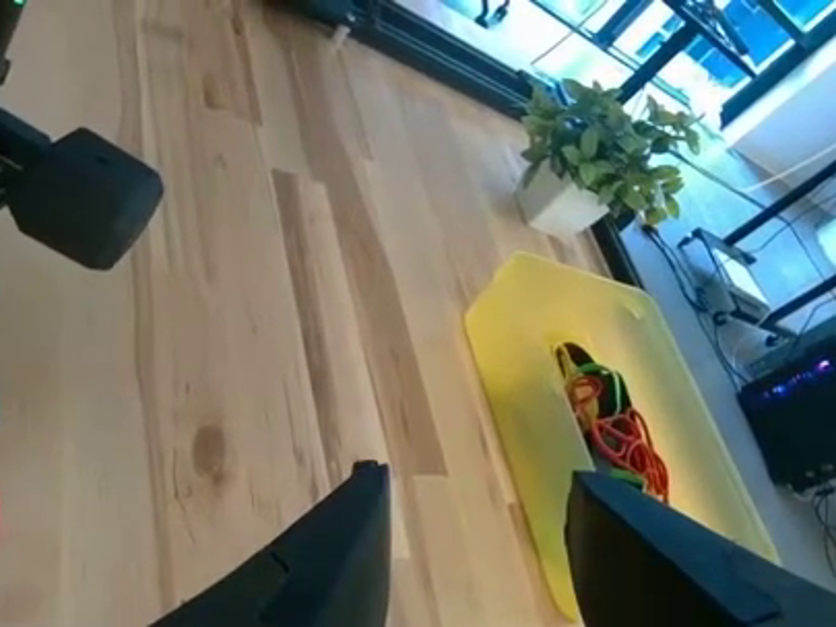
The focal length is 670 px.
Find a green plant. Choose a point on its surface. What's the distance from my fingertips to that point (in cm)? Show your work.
Where the fingertips would meet: at (492, 486), depth ≈ 10.9 cm
Green plant: at (591, 143), depth ≈ 57.1 cm
Ahead = object depth − fingertip depth = 57.1 − 10.9 = 46.2 cm
Right of the fingertips ≈ 13.0 cm
Down from the fingertips ≈ -21.5 cm
Total distance = √(ahead² + right² + down²) = √(46.2² + 13.0² + (-21.5)²) = 52.6 cm
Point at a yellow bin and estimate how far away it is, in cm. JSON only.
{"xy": [531, 322], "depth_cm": 46.3}
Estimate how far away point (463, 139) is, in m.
0.669
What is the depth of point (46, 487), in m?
0.270
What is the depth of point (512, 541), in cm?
41.9
